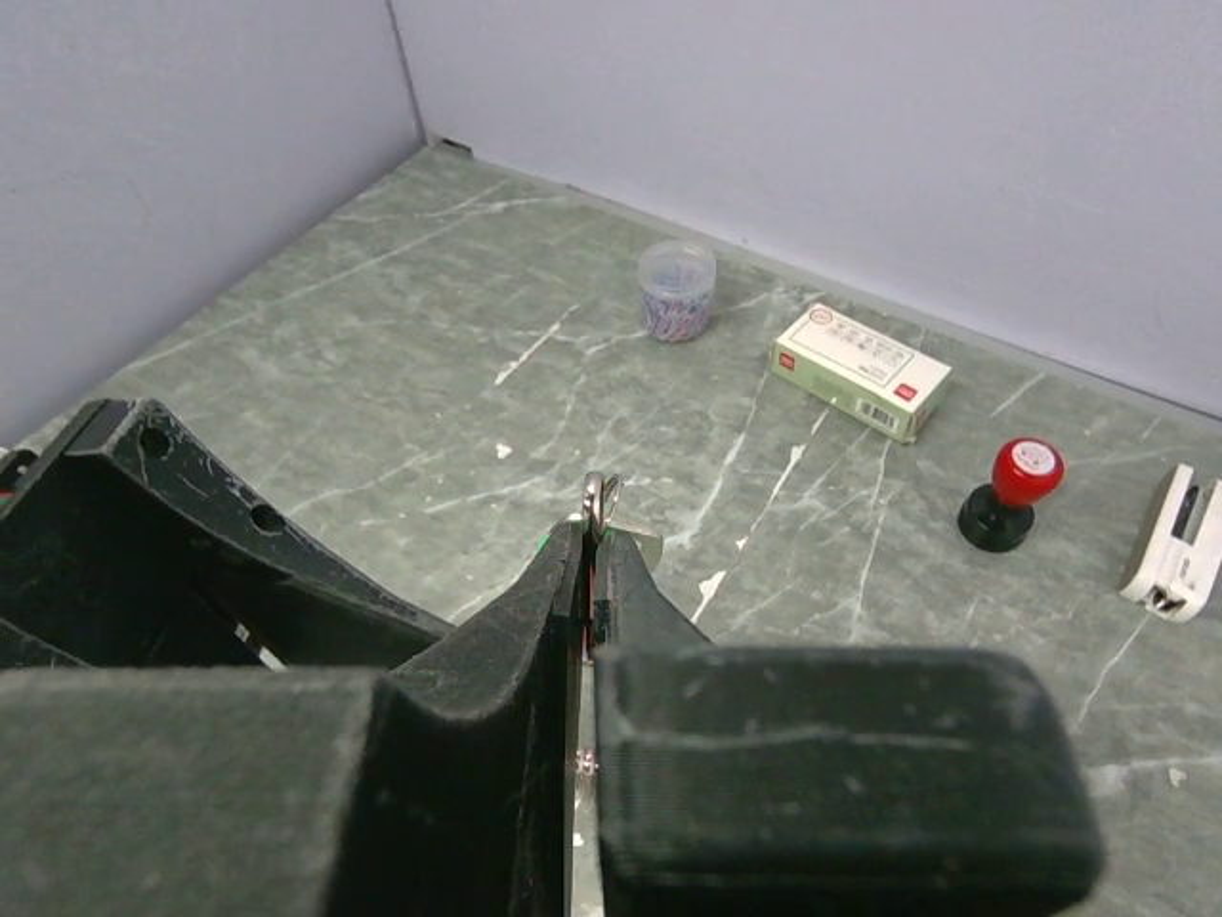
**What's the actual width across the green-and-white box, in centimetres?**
Roughly 6.2 cm.

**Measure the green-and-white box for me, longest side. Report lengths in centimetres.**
Roughly 11.4 cm.

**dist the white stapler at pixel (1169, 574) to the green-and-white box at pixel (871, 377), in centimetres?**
Roughly 20.8 cm.

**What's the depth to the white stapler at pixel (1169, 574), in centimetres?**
Roughly 42.8 cm.

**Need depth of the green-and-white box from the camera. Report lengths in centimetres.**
Roughly 51.3 cm.

